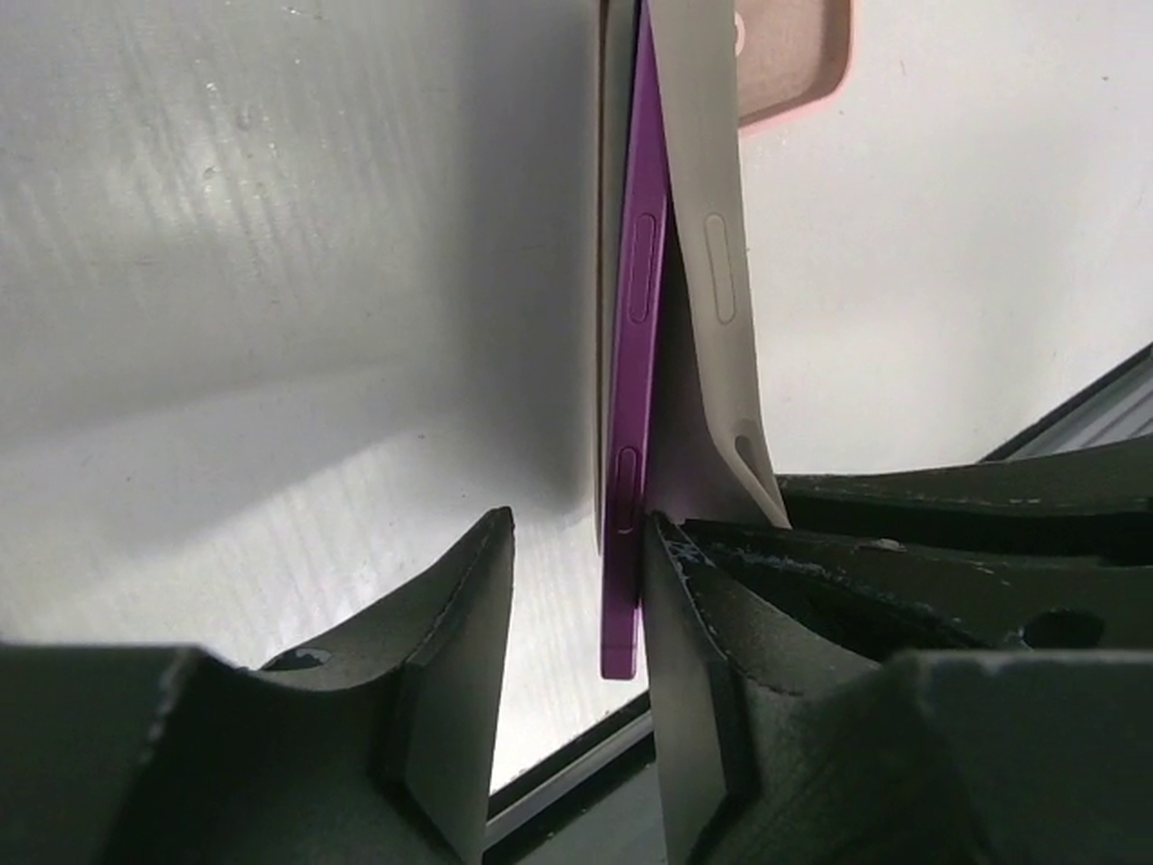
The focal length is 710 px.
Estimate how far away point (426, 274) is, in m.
0.152
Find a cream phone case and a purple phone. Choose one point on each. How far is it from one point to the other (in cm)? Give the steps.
Cream phone case: at (690, 27), depth ≈ 10.3 cm
Purple phone: at (645, 175), depth ≈ 11.3 cm
Gap in the image plane ≈ 1.9 cm
Depth gap = 11.3 - 10.3 = 1.0 cm
Distance = √(gap in the image plane² + depth gap²) = √(1.9² + 1.0²) = 2.1 cm
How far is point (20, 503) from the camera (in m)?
0.128
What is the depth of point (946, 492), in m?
0.118
